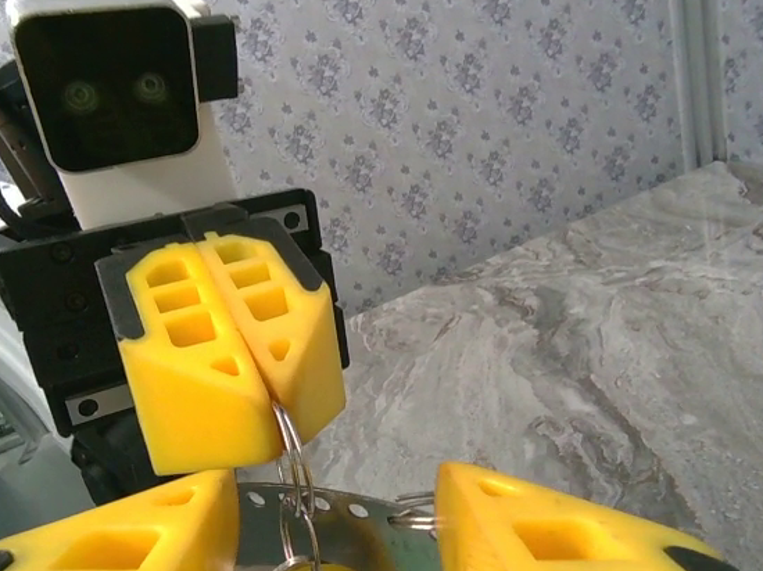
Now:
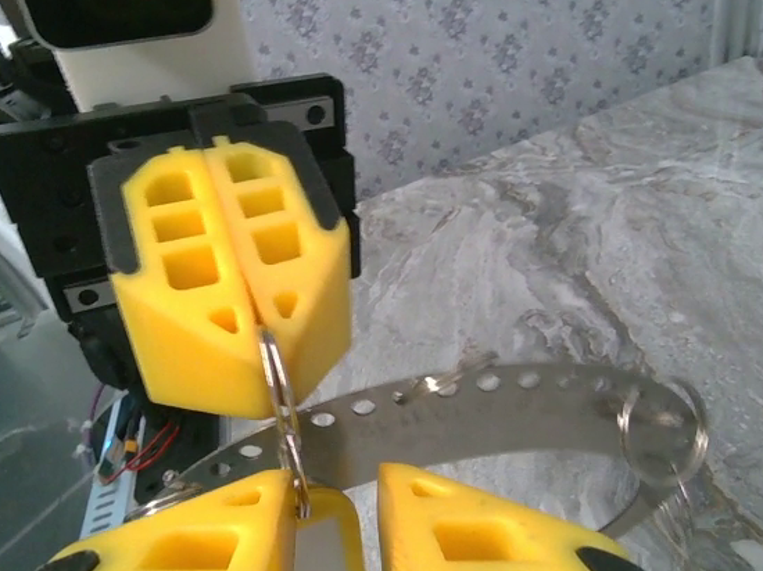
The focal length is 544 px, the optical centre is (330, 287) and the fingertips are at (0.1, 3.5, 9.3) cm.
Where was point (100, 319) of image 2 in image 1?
[102, 444]
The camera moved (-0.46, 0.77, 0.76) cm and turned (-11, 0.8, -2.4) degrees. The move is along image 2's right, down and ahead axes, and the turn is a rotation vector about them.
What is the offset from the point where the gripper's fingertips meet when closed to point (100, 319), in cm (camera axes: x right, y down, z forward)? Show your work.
Match in image 1: (102, 444)
Lens distortion: small
Corrected for the turn = (102, 444) rotated by (11, -0.8, 2.4) degrees = (97, 327)
Disparity in y = 327 - 319 = 8 px, too small to triangulate
Depth by eye ≈ 17.8 cm
Right of the camera = (x - centre x) × depth / focal length = (100 - 330) × 17.8 / 544 = -7.5 cm
Down from the camera = (y - centre y) × depth / focal length = (319 - 287) × 17.8 / 544 = 1.0 cm
From the fingertips = (right, down, depth) - fingertips = (-7.5, 1.0, 17.8) - (0.1, 3.5, 9.3) = (-7.6, -2.5, 8.5) cm
Is that point where the fingertips would close? no
